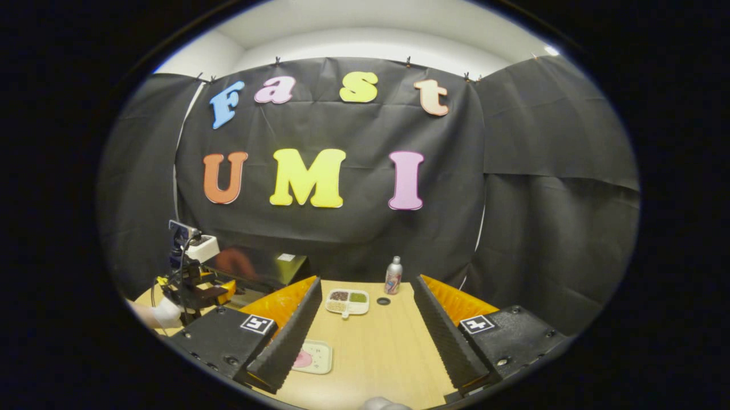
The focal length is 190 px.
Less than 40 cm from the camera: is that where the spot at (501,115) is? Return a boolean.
false
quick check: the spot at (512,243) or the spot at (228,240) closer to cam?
the spot at (512,243)
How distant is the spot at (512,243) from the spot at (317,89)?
126.9 cm
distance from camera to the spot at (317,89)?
74.1 cm
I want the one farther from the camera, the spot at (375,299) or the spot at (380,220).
the spot at (380,220)
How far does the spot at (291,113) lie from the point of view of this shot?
75.0 cm
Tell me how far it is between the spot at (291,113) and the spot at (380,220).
75.9 cm
